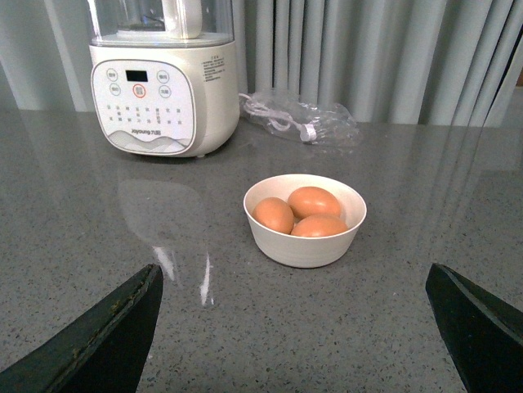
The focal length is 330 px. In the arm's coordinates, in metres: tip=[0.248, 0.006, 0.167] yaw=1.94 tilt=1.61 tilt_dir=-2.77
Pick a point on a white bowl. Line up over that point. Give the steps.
White bowl: at (306, 246)
Spot straight below the gripper: below the image
Error right in the image ~ 0.026 m
Error up in the image ~ 0.147 m
Image right, in the arm's axes = (cos(yaw), sin(yaw)) = (cos(1.94), sin(1.94)) = (-0.361, 0.933)
Image up, in the arm's axes = (-sin(yaw), cos(yaw)) = (-0.933, -0.361)
Move = error right * image right + error up * image up = 0.026 * (-0.361, 0.933) + 0.147 * (-0.933, -0.361) = (-0.147, -0.029) m
New position = tip + move = (0.248, 0.006) + (-0.147, -0.029) = (0.101, -0.023) m
Length of the move = sqrt((-0.147)**2 + (-0.029)**2) = 0.150 m
Already lined up (within 0.02 m)? 0.150 >= 0.02, so no
